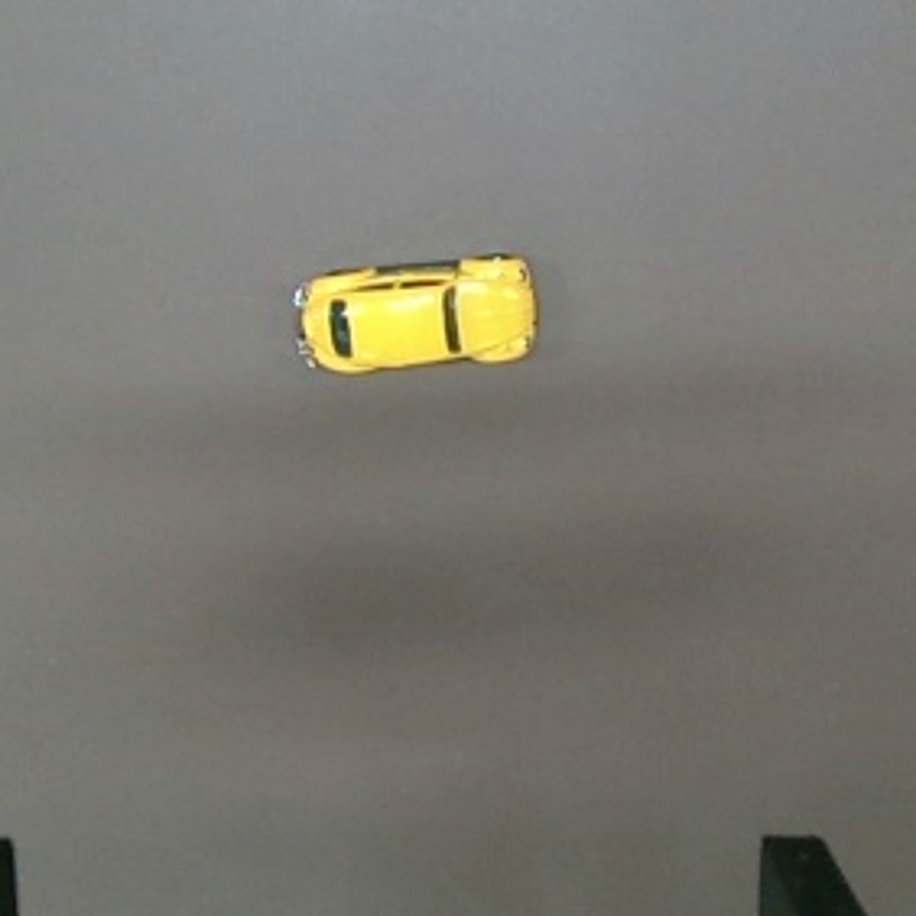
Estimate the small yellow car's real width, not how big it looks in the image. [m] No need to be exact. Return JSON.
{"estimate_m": 0.05}
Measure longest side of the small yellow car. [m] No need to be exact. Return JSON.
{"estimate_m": 0.11}
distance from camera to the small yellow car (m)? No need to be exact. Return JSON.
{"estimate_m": 0.56}
